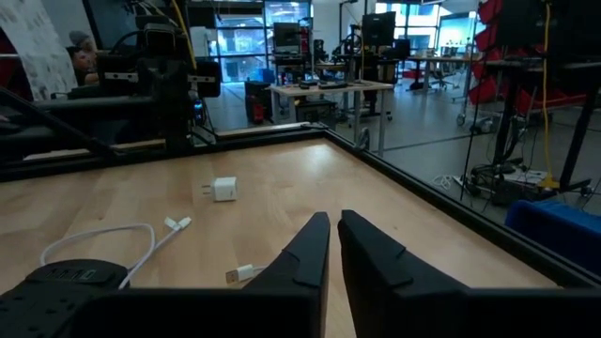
Looking at point <319, 30> and point <69, 210>, the camera sits closer to point <69, 210>.
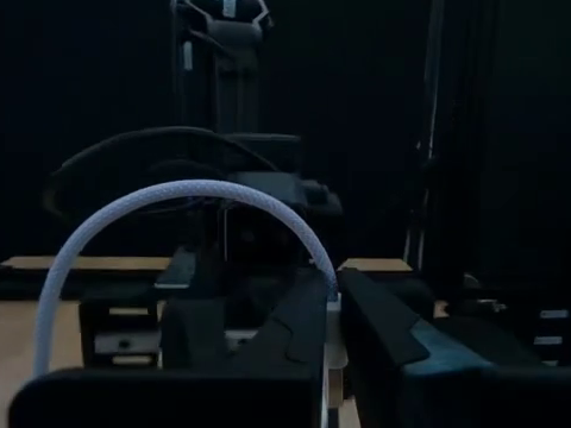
Looking at point <438, 342> and point <534, 70>, the camera sits closer to point <438, 342>.
